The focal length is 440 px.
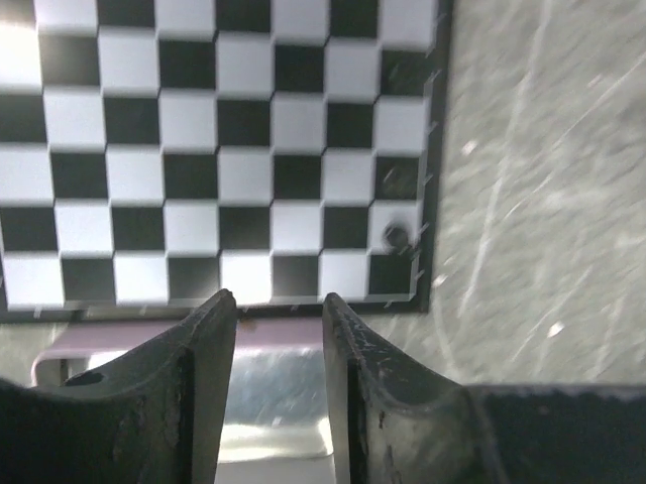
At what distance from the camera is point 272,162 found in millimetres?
263

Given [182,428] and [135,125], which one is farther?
[135,125]

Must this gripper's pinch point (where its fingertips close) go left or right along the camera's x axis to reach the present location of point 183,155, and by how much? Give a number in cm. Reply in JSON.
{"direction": "left", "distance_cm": 6.7}

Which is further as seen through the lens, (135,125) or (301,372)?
(301,372)

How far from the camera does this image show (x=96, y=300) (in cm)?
26.1

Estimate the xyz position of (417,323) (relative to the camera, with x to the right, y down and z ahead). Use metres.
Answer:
(0.068, 0.059, 0.322)

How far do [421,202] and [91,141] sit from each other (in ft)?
0.67

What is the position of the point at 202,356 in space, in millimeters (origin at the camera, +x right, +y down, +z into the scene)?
(-25, 24, 90)

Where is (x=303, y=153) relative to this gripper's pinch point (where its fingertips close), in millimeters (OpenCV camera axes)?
(3, -72, 117)

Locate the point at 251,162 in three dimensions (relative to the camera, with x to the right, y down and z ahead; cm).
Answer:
(-4.3, -4.8, 26.1)

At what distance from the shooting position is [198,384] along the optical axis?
85mm

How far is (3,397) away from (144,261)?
243 mm

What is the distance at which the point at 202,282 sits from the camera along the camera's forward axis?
271 millimetres

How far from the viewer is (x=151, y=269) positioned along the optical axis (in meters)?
0.26

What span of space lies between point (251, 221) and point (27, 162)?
13.2 centimetres

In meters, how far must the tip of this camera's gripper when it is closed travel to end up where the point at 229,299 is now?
0.02

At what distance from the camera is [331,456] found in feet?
1.09

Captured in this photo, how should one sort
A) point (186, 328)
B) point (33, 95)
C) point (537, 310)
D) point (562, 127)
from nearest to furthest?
1. point (186, 328)
2. point (33, 95)
3. point (562, 127)
4. point (537, 310)

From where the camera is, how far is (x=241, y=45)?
246 mm

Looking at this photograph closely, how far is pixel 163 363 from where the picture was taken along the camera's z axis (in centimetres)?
8.1

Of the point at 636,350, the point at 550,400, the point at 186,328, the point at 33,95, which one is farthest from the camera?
the point at 636,350

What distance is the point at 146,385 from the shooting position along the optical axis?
6.6cm

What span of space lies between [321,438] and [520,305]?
18.0 cm

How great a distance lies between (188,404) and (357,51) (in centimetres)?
23.4

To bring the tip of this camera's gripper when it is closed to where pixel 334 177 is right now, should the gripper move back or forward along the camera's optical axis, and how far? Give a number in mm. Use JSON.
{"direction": "forward", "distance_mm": 123}

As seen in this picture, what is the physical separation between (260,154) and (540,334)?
0.25 metres
